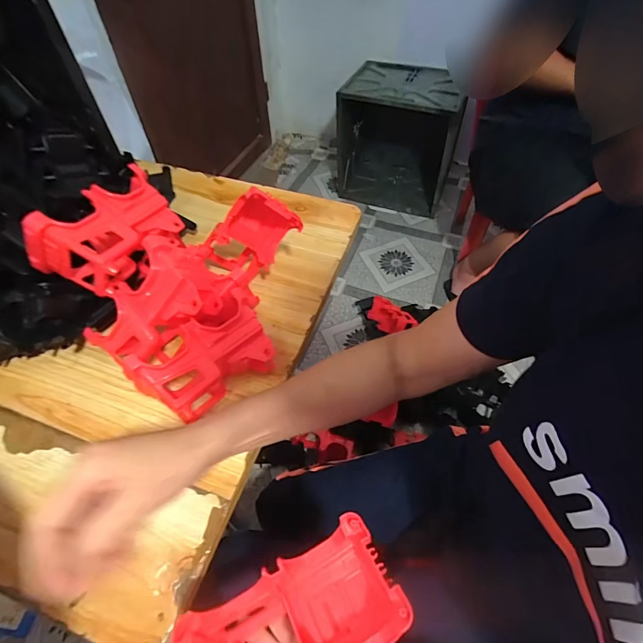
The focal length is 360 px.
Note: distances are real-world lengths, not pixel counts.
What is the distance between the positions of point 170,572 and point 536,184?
4.227 feet

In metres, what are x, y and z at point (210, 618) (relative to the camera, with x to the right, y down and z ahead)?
(-0.083, 0.223, 0.272)

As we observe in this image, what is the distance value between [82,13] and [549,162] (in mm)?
1256

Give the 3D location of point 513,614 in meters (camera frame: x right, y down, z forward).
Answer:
(0.184, 0.281, 0.346)

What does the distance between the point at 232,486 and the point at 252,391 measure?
0.357 feet

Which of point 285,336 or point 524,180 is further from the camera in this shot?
point 524,180

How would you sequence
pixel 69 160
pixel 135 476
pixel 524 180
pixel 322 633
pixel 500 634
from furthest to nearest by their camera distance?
pixel 524 180
pixel 69 160
pixel 500 634
pixel 322 633
pixel 135 476

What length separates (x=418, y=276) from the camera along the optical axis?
1.310 metres

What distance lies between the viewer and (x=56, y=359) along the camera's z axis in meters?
0.462

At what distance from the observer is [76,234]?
0.366 metres

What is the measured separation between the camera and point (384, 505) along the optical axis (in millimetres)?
532

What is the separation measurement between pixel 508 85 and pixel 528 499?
1.043 m

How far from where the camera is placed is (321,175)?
5.497ft

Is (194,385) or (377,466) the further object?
(377,466)

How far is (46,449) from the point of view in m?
0.392

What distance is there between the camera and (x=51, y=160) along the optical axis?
46.6 cm

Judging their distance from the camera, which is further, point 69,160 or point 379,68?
point 379,68

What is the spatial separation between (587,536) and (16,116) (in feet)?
2.663

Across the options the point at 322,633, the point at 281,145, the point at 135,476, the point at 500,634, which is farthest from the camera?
the point at 281,145

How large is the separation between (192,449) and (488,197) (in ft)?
3.851

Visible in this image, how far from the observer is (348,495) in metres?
0.564

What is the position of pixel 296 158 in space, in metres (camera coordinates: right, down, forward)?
(-0.121, -0.790, 1.749)

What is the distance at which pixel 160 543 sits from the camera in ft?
1.119
